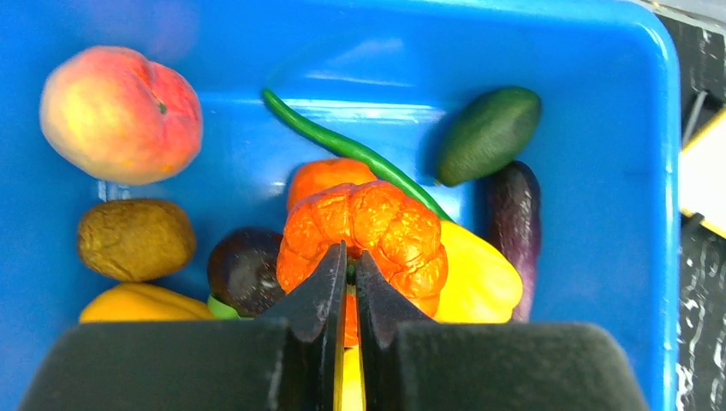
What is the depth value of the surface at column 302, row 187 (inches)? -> 9.5 inches
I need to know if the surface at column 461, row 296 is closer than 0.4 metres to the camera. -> Yes
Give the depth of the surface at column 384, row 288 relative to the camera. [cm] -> 9.8 centimetres
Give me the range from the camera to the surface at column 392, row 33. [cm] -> 20.6 centimetres
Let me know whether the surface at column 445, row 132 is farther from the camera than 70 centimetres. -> No
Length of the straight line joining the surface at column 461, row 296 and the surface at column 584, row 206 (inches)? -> 4.5 inches
